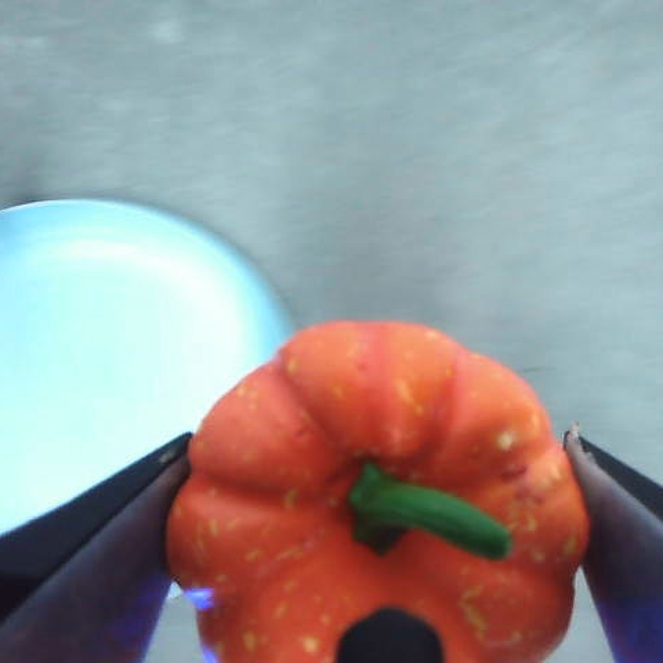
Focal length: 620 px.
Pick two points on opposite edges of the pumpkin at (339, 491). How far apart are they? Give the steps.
True size ≈ 6.9 cm
Endpoints: (180, 491), (580, 491)
Size in the image = 580 − 180 = 400 px
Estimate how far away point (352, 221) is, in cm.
39.5
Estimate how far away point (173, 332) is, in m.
0.34
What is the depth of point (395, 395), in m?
0.10
